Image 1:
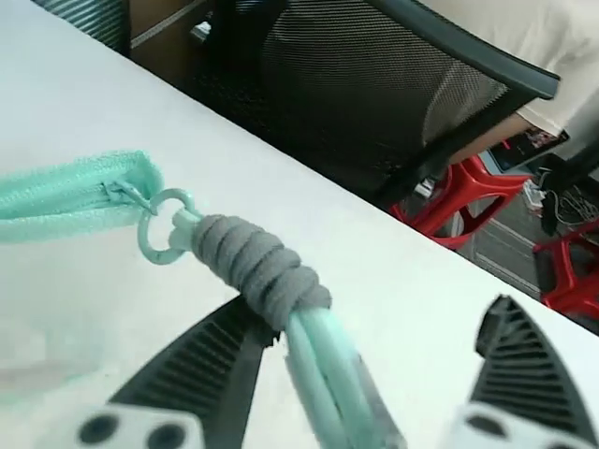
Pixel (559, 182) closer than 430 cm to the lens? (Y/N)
Y
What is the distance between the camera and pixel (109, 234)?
35.6 cm
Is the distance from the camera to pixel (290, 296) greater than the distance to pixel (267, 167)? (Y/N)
N
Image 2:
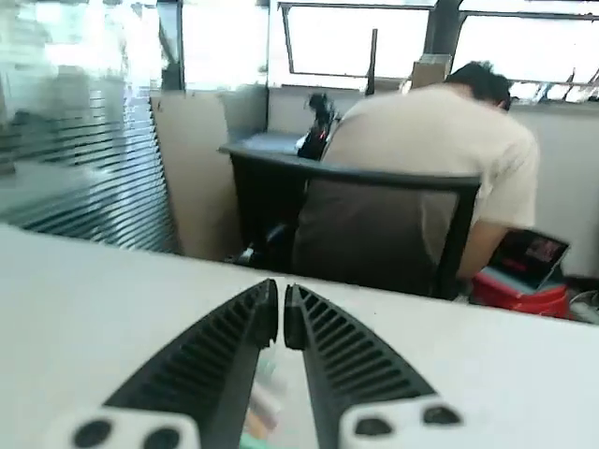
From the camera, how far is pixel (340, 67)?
219.4 cm
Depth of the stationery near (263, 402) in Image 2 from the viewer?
42.5 cm
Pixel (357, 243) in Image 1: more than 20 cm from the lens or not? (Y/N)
Y
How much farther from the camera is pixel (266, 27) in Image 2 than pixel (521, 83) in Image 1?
168.0 cm
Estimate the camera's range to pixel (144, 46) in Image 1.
114.8 cm
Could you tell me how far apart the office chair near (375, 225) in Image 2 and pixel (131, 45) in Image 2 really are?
90.0 cm
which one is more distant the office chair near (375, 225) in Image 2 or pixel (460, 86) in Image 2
pixel (460, 86) in Image 2
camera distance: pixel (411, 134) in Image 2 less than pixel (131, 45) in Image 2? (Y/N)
Y
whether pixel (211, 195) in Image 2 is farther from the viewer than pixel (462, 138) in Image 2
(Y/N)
Y
